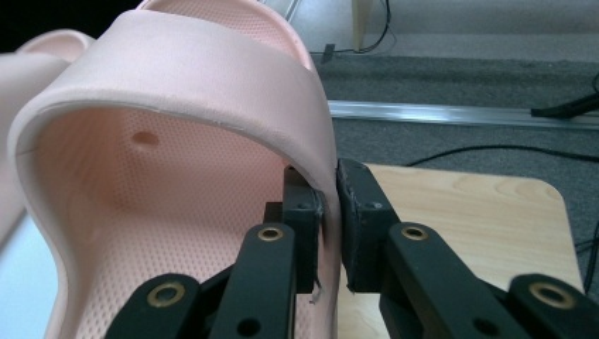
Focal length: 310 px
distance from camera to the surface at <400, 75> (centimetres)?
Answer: It's roughly 136.2 centimetres from the lens.
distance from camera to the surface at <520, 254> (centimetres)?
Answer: It's roughly 29.5 centimetres from the lens.
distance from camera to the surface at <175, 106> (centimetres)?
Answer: It's roughly 7.5 centimetres from the lens.
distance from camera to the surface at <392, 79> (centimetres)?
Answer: It's roughly 135.8 centimetres from the lens.
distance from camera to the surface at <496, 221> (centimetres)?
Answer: It's roughly 31.6 centimetres from the lens.
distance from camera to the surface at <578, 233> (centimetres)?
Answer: It's roughly 88.8 centimetres from the lens.
